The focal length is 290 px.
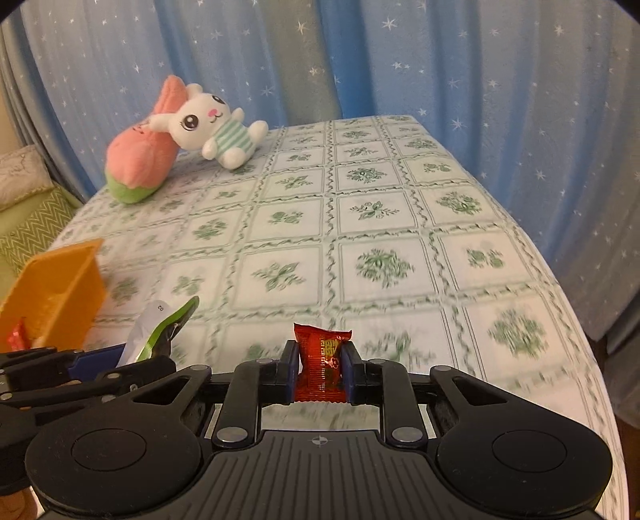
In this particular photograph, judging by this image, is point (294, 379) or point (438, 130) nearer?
point (294, 379)

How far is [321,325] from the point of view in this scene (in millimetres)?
238

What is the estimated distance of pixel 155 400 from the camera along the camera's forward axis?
2.78 inches

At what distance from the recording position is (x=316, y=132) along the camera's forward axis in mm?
551

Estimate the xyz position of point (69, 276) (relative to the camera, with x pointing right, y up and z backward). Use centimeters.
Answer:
(-34.7, 0.1, -31.0)

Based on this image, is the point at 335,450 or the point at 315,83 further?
the point at 315,83

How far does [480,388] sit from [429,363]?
0.136 m

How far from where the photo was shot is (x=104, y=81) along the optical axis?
0.649m

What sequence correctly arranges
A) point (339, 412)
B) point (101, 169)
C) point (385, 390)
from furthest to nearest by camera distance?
point (101, 169), point (339, 412), point (385, 390)

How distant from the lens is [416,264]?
0.267 metres

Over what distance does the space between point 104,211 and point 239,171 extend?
0.315 meters

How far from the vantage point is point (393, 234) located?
298 mm

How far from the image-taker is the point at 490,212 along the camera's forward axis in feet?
0.977

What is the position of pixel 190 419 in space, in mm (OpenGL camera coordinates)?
(-33, -36, -65)

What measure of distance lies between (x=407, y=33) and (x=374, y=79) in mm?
144

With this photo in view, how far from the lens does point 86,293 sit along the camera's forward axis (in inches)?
10.53

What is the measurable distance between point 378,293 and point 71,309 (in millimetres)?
316

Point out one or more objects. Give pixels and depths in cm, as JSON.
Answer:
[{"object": "red candy packet", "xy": [321, 366], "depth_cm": 13.3}, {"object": "floral tablecloth", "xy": [360, 224], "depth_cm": 31.5}]
